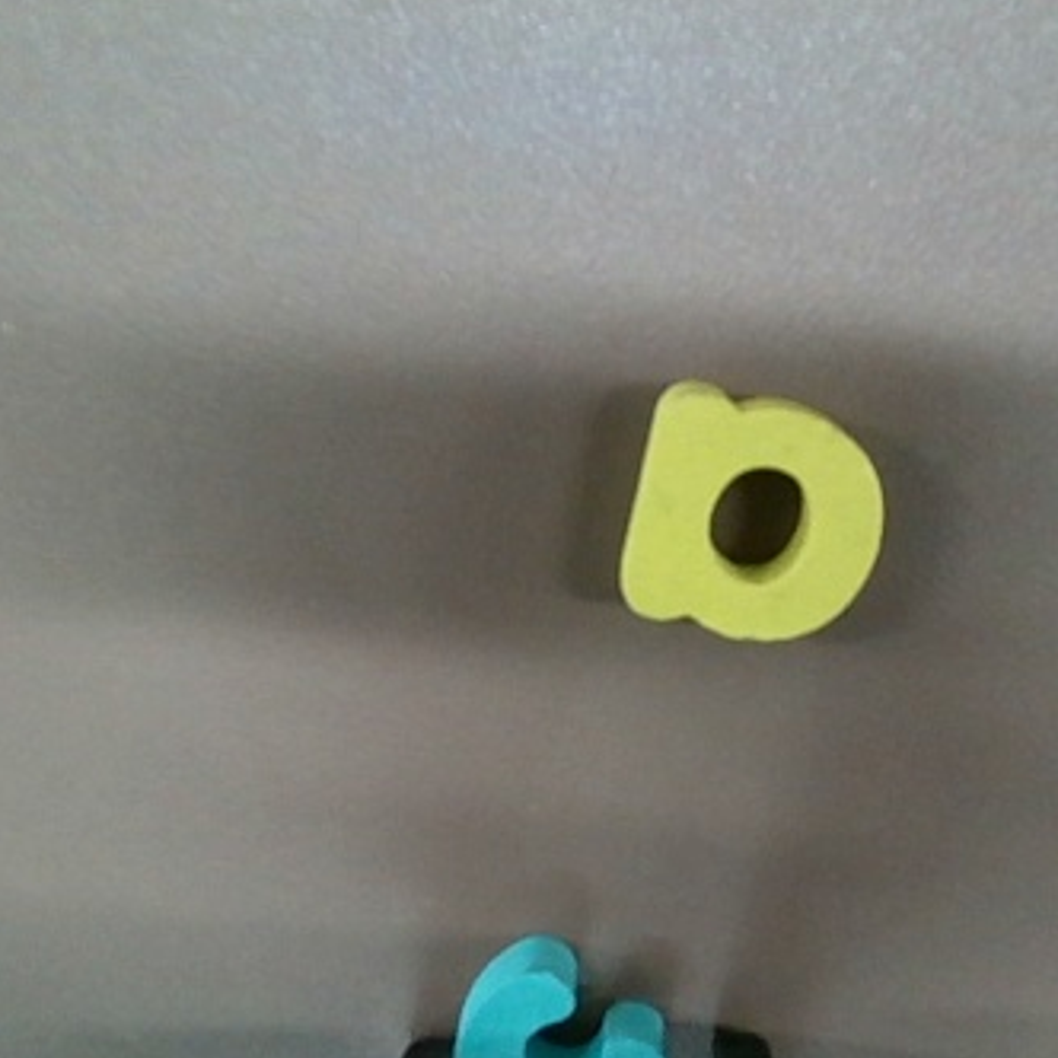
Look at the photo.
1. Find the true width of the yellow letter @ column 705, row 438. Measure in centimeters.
Somewhere near 2.5 cm.
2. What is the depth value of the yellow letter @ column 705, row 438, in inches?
Estimated at 4.8 in.
